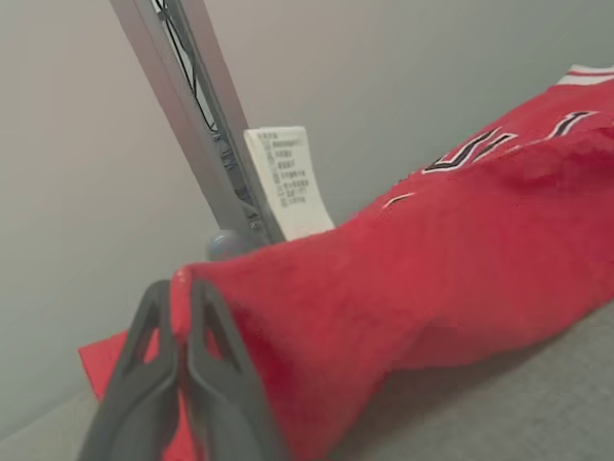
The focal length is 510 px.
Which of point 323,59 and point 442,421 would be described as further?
point 323,59

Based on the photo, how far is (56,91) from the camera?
385 millimetres

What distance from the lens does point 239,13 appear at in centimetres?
44.3

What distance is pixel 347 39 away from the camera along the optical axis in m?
0.503

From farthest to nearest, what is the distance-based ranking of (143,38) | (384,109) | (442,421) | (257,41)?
(384,109) → (257,41) → (143,38) → (442,421)

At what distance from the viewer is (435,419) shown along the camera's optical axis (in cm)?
19.1

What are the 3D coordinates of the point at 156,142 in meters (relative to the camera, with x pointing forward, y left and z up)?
(0.449, 0.137, 0.081)

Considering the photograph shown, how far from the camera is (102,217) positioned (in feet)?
1.486

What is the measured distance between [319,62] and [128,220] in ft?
0.776

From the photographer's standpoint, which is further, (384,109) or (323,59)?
(384,109)

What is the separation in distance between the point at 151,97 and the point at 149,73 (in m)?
0.020

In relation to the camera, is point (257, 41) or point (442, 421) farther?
point (257, 41)

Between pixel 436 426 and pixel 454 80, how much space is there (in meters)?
0.469

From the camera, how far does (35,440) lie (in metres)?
0.243

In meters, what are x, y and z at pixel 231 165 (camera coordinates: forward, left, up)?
(0.509, 0.076, 0.066)

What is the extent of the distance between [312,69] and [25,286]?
1.137ft

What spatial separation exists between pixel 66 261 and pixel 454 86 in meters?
0.444

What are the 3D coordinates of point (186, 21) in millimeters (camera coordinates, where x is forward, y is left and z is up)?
(424, 101, 178)

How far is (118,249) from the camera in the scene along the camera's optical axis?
0.477 meters

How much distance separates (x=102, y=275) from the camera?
480 millimetres

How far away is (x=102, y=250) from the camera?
1.534 ft

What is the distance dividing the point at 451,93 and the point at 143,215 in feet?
1.159

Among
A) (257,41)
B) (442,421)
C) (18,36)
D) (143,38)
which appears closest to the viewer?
(442,421)
